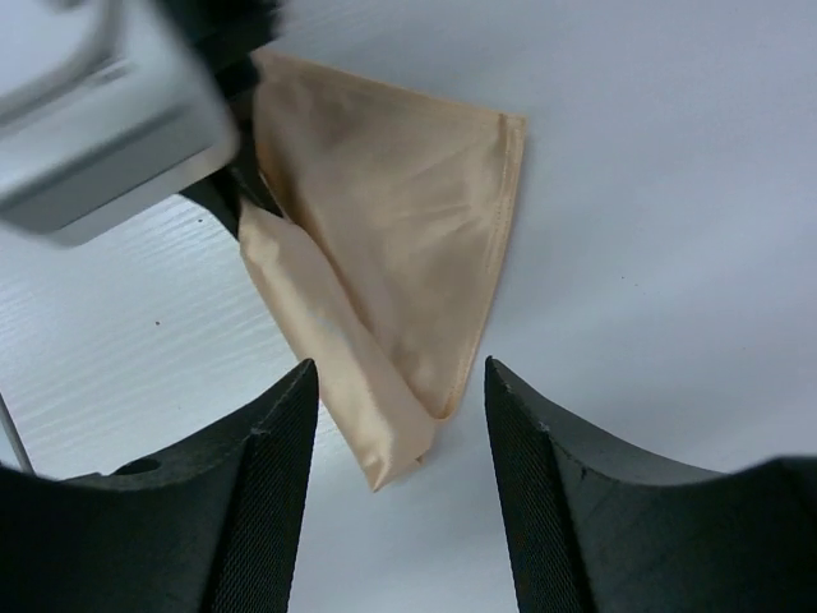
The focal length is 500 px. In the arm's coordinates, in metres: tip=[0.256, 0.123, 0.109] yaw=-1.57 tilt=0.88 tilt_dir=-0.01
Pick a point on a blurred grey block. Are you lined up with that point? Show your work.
Blurred grey block: at (89, 115)
Spot straight below the gripper: (399, 352)
Gap right in the picture ≈ -0.044 m
Gap up in the picture ≈ 0.048 m
Picture right, in the arm's axes = (cos(yaw), sin(yaw)) = (cos(-1.57), sin(-1.57)) = (0.001, -1.000)
Picture up, in the arm's axes = (-sin(yaw), cos(yaw)) = (1.000, 0.001)
Move = gap right × picture right + gap up × picture up = -0.044 × (0.001, -1.000) + 0.048 × (1.000, 0.001) = (0.048, 0.044) m
New position = tip + move = (0.256, 0.123) + (0.048, 0.044) = (0.304, 0.167) m
Distance to move = √(0.048² + 0.044²) = 0.065 m
Lined up (within 0.02 m)? 0.065 ≥ 0.02, so no
